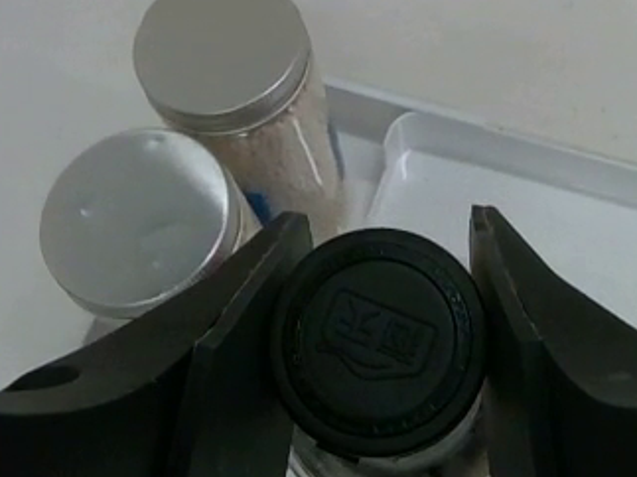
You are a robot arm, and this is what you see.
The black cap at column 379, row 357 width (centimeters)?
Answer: around 2.9 centimeters
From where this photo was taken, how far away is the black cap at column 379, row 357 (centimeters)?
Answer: around 10.3 centimeters
